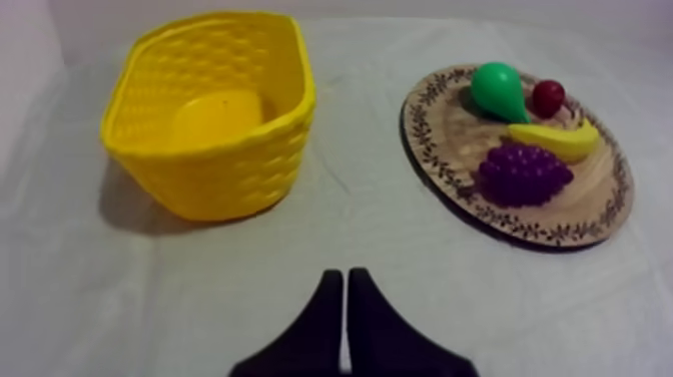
> Guess how far the spot at (93, 39) is from the lens. In millimetres, please. A rough figure will do. Return JSON.
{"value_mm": 571}
> Q: distance between the spot at (176, 40) and the spot at (500, 332)? In millimetres, please. A rough figure will do. Return JSON.
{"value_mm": 457}
> Measure the straight-line distance from the spot at (403, 53) to the spot at (312, 219). In millimetres, please. A rough figure will do. Return JSON.
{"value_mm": 331}
